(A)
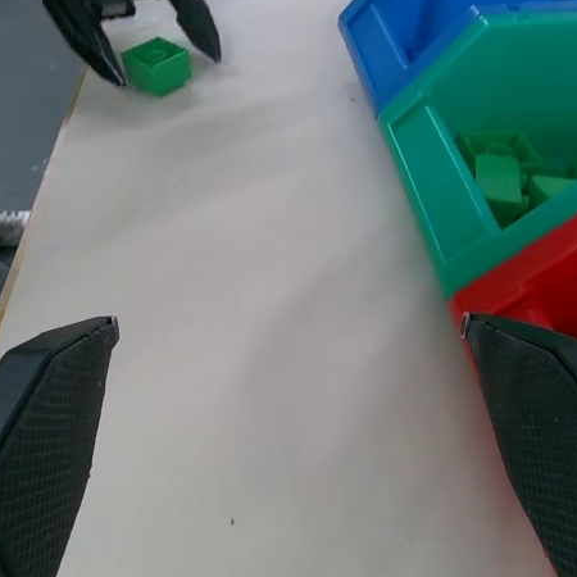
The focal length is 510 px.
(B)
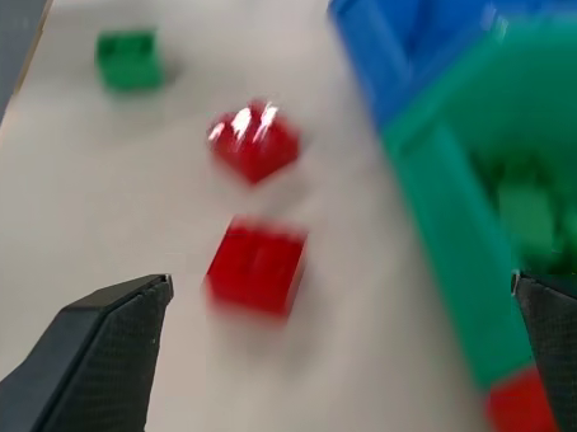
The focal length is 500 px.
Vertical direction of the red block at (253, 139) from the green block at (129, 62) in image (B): down
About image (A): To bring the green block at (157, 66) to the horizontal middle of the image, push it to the right.
